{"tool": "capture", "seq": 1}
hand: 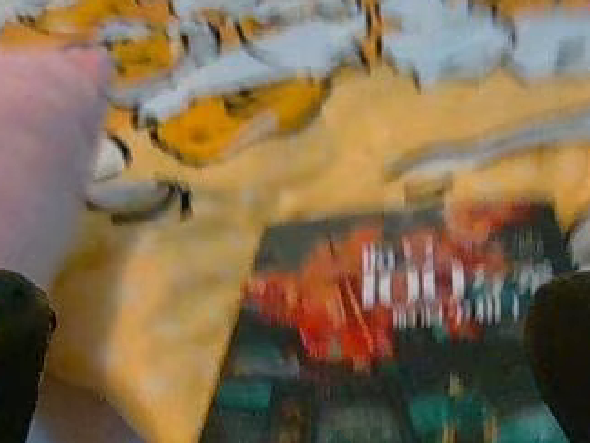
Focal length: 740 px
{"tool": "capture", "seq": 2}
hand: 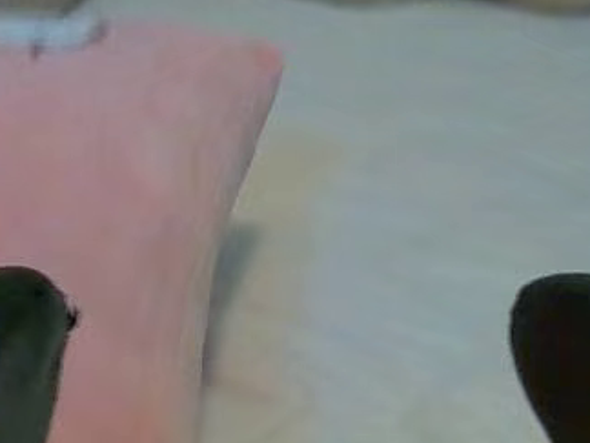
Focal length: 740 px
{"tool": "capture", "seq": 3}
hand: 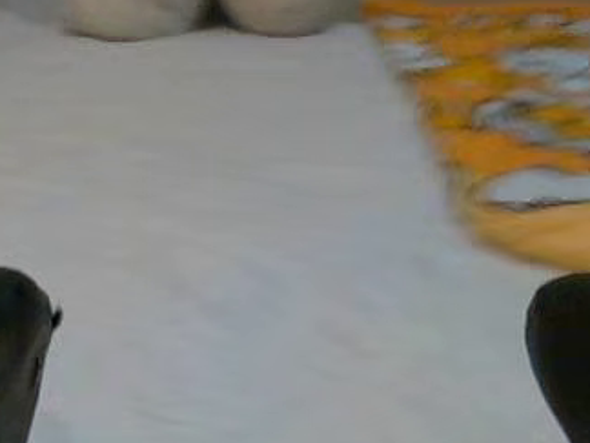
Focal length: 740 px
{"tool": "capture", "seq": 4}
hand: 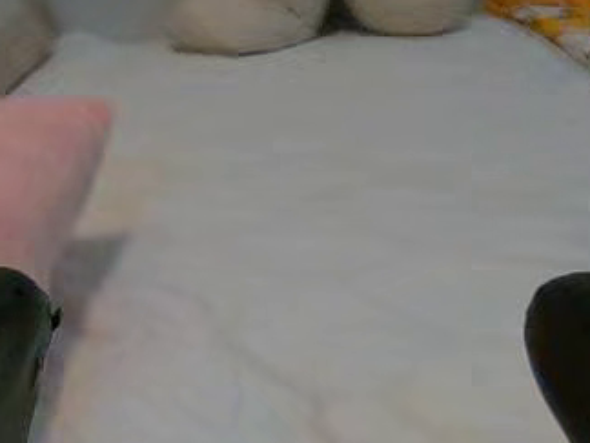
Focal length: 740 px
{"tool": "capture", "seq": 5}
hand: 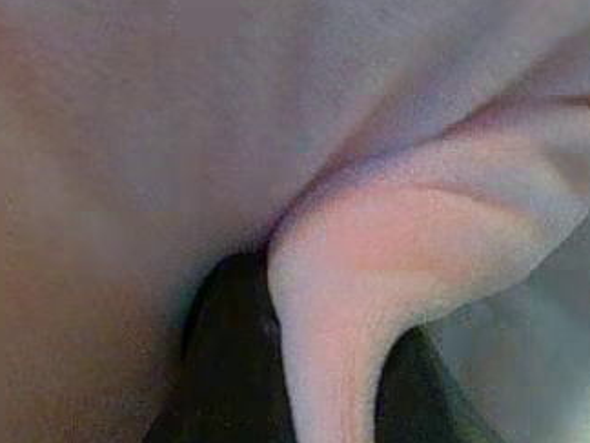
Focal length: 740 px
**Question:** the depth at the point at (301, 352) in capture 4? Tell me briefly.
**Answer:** Roughly 44.0 cm.

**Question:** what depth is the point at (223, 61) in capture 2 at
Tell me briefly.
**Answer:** I'd estimate 33.6 cm.

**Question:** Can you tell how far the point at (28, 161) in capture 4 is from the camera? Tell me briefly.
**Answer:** The depth is 41.0 cm.

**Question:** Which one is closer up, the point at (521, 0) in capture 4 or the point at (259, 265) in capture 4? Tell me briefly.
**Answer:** The point at (259, 265) in capture 4 is nearer.

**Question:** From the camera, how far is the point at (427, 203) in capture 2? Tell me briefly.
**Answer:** Maybe 50.4 cm.

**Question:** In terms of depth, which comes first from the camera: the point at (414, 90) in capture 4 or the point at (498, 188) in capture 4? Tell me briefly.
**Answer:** The point at (498, 188) in capture 4 is nearer.

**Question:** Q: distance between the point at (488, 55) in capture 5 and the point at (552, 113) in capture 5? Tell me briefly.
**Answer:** Close to 1.3 cm.

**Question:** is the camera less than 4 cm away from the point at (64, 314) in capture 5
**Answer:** no

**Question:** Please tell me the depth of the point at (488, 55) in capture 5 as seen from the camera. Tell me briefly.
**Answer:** 7.8 cm.

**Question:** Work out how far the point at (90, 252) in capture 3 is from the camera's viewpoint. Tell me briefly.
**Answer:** Around 56.1 cm.

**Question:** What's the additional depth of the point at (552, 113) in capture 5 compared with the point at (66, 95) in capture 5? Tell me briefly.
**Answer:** Roughly 2.4 cm farther from the camera.

